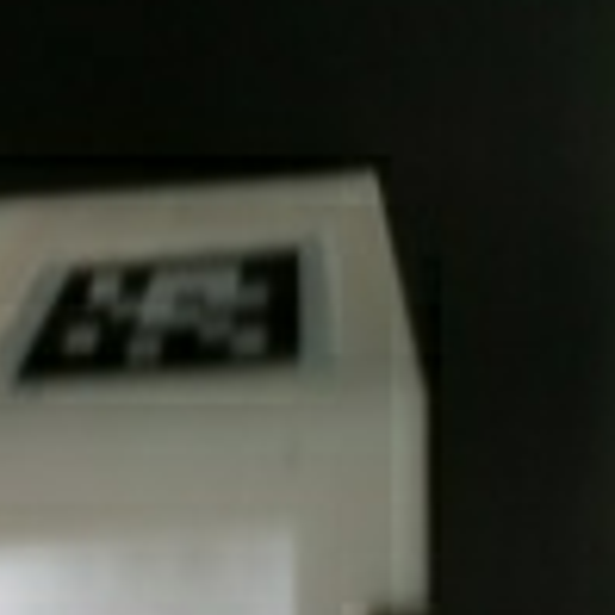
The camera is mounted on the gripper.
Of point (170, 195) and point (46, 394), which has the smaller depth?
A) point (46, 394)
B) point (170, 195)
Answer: A
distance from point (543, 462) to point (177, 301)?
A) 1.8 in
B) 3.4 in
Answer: A
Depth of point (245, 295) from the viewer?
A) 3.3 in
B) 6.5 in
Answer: A
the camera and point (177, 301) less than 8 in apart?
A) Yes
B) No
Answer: A
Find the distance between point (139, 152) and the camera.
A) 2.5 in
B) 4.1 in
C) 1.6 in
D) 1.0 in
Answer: B
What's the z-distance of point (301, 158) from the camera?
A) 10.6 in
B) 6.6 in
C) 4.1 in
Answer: C
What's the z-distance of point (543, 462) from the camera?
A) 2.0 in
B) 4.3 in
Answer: B
